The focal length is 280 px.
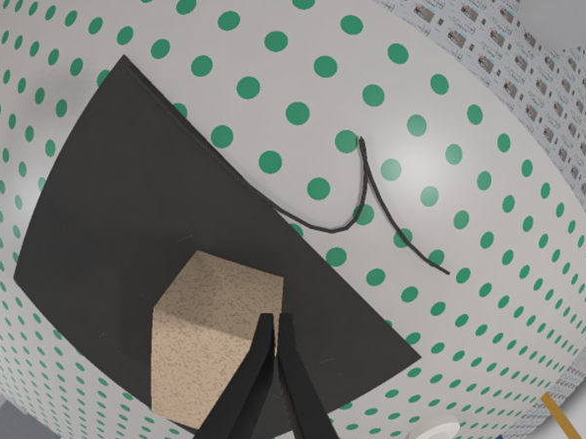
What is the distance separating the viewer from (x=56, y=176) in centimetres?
22.7

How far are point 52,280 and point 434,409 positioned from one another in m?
0.580

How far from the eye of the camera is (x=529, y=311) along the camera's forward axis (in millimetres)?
280

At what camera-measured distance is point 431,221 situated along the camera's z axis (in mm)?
242

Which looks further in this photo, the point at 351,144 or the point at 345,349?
the point at 345,349

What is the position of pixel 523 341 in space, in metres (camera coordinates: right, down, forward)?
(0.347, 0.183, 0.296)

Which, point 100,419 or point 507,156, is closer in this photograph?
point 507,156

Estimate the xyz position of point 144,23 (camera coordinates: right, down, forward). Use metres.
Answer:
(-0.136, -0.179, 0.188)

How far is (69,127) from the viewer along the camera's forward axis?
21.4 centimetres

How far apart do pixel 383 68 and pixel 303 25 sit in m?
0.075

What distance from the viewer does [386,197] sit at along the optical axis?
236 mm

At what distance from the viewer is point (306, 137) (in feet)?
0.727

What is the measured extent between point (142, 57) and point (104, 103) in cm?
5.6

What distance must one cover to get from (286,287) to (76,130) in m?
0.264

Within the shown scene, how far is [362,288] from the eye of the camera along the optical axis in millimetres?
262

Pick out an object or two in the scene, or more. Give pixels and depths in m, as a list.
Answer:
- box (206, 333): 0.162 m

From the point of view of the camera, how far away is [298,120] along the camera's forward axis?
218 mm
